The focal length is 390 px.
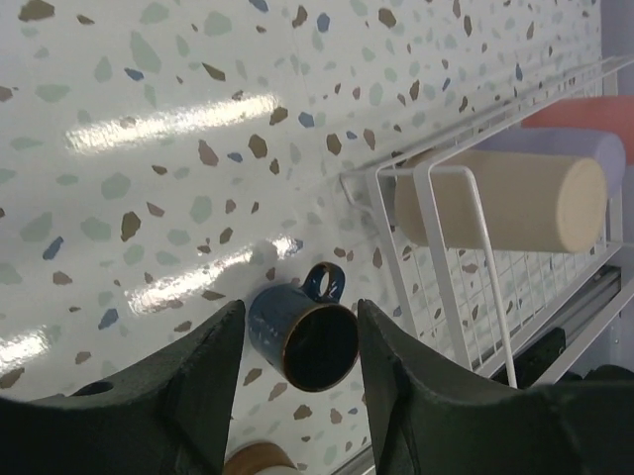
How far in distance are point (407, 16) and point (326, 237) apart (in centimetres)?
22.5

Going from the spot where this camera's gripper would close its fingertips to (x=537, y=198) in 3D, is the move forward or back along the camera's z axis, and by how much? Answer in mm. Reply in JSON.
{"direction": "forward", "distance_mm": 82}

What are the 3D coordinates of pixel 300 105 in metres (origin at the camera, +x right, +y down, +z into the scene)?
(-0.019, -0.112, 0.318)

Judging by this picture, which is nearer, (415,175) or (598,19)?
(415,175)

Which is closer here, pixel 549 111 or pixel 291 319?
pixel 291 319

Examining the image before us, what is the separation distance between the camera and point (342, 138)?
0.34 m

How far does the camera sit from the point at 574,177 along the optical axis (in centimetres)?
22.7

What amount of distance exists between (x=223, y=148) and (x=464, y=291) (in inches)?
12.82

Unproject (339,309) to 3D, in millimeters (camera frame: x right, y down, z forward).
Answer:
(11, 48, 270)

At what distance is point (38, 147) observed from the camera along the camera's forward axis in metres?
0.23

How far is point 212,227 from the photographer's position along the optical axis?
29.3 centimetres

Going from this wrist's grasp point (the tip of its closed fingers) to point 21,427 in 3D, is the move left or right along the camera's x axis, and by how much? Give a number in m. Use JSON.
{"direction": "left", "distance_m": 0.023}

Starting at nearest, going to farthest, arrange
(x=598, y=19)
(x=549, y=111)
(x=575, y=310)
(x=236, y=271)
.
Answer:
(x=236, y=271), (x=549, y=111), (x=598, y=19), (x=575, y=310)

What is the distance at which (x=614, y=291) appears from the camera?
68.4 centimetres

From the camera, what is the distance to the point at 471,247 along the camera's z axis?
0.29m

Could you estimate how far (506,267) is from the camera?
50.1cm

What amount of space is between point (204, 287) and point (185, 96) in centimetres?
14.0

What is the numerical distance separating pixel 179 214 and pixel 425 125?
0.26 meters

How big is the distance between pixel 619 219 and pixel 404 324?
483 mm

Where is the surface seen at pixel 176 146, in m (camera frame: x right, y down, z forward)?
(-0.103, -0.066, 0.272)

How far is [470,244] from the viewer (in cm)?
28.2

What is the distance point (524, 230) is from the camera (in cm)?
24.0

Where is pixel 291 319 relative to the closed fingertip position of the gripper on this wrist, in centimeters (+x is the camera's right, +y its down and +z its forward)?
(-1.3, 2.8, 10.8)

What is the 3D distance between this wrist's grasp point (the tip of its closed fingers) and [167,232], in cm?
16.7

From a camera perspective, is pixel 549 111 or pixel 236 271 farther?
pixel 549 111

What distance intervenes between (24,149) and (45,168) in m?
0.01

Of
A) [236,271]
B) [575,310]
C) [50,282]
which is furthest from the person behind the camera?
[575,310]
